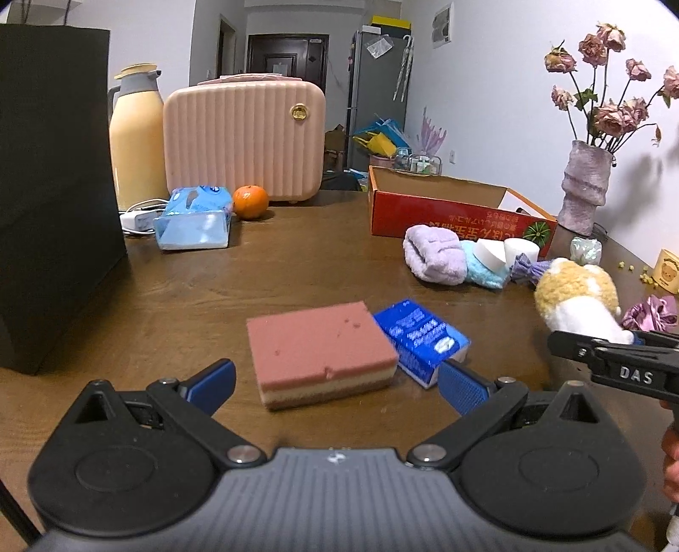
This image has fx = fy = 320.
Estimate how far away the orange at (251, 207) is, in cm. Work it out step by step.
Physical size ≈ 6.0 cm
Endpoints: (251, 184), (251, 220)
Size in the image = 220 − 184 = 36 px
Depth = focal length × physical size ÷ size in the image = 320 × 6.0 ÷ 36 = 53.3 cm
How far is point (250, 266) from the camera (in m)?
0.376
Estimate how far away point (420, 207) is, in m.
0.453
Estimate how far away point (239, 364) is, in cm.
23.9
